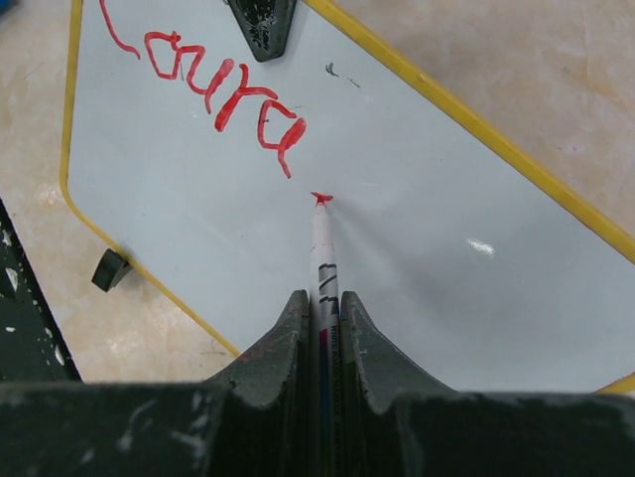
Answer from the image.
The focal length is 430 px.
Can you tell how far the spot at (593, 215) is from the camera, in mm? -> 139 mm, roughly.
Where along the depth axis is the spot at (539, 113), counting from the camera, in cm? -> Approximately 33.2 cm.
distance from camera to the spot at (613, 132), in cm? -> 33.0 cm from the camera.
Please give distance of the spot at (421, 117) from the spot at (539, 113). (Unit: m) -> 0.234 m or so.
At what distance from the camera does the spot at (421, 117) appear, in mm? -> I'd say 154 mm.
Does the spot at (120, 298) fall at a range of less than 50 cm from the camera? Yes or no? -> Yes
